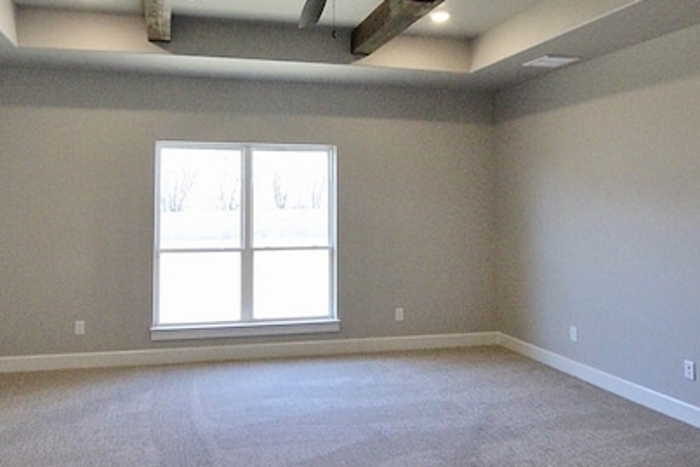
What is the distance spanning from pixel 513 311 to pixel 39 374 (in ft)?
14.4

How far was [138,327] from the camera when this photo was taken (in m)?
4.85

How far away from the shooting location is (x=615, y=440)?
370 centimetres

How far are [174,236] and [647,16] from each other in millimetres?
3979

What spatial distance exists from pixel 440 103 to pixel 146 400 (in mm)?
3895

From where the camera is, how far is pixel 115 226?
4756 mm

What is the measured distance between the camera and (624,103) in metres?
4.43

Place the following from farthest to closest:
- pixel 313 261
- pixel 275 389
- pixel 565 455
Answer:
pixel 313 261, pixel 275 389, pixel 565 455

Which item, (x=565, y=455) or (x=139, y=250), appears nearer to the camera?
(x=565, y=455)

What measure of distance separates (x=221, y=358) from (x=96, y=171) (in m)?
2.03

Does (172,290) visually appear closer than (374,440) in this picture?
No

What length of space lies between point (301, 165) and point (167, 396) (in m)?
2.48

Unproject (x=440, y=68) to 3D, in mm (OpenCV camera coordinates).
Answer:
(785, -1471, 4980)

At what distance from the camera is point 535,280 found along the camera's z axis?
18.0 feet

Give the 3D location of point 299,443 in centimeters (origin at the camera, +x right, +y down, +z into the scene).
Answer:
(-31, 124, 341)

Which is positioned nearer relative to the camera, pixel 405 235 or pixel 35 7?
pixel 35 7

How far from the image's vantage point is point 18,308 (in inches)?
177

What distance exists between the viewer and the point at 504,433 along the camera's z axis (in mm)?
3705

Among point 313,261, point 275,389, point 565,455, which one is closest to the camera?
point 565,455

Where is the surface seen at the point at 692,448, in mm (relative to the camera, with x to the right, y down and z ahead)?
(1948, 1227, 3627)

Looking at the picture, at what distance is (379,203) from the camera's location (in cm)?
561

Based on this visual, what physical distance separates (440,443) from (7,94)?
430cm

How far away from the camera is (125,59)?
169 inches
